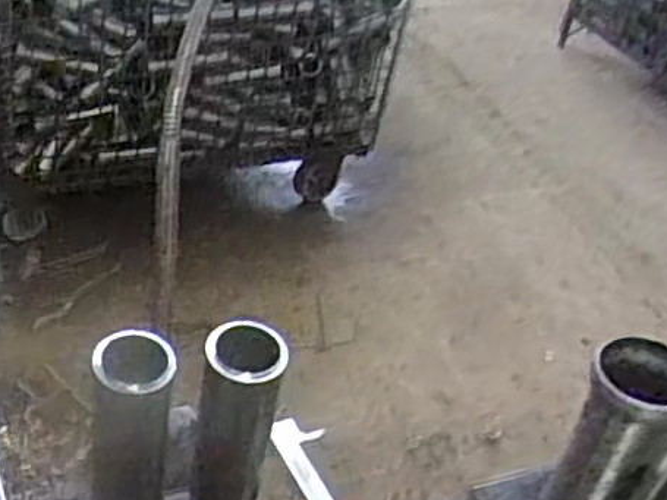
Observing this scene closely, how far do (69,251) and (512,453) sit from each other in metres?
1.027

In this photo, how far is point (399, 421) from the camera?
76.06 inches

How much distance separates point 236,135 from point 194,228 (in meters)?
0.237

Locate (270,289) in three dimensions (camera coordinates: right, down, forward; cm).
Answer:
(-15.6, 9.6, 219.3)

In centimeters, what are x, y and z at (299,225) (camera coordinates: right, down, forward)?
(-9.3, -6.4, 237.4)

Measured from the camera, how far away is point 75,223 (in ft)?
6.527

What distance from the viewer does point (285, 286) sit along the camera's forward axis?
222.3 cm

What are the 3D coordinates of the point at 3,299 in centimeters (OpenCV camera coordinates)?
(-76.8, 11.7, 200.6)

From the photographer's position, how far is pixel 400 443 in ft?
6.167

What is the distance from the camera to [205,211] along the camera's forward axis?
211.2 cm

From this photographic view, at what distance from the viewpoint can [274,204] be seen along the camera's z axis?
235.0 centimetres

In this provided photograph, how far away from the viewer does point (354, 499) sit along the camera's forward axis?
5.915 feet

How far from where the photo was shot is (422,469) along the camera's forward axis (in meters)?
1.820

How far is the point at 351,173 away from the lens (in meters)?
2.382

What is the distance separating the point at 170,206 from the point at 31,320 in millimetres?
1468
